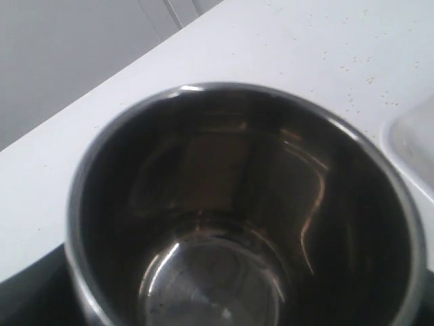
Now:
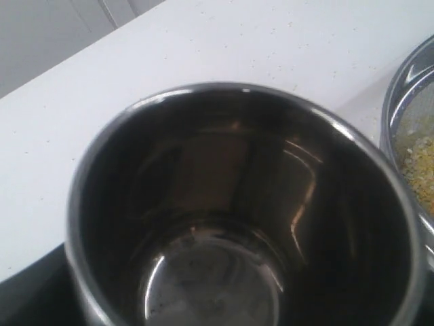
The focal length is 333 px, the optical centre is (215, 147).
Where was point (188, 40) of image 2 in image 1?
[254, 35]
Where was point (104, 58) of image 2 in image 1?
[171, 57]
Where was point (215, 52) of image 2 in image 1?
[282, 46]
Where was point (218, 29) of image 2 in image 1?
[285, 22]
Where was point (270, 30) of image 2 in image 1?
[342, 19]
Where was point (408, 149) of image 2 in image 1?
out of view
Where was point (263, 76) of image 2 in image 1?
[334, 69]
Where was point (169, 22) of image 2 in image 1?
[234, 17]
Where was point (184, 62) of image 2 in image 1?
[250, 58]
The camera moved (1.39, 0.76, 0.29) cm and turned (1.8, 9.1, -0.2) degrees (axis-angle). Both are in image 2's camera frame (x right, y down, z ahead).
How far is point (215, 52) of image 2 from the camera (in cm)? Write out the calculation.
In image 1: (282, 46)
Lens distortion: small
With the camera's turn undone = (282, 46) rotated by (-1.8, -9.1, 0.2) degrees = (228, 59)
Shift in x = 228 - 215 = 13 px
Pixels from centre = 228 - 215 = 13 px
Depth = (focal length × move right - pixels from centre × move ahead) / shift = (333 × 1.39 - 13 × 0.29) / 13 = (462.87 - 3.77) / 13 = 459.1 / 13 = 35.3 cm
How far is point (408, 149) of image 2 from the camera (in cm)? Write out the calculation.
In image 1: out of view, so can't triangulate
Estimated depth ≈ 25.0 cm
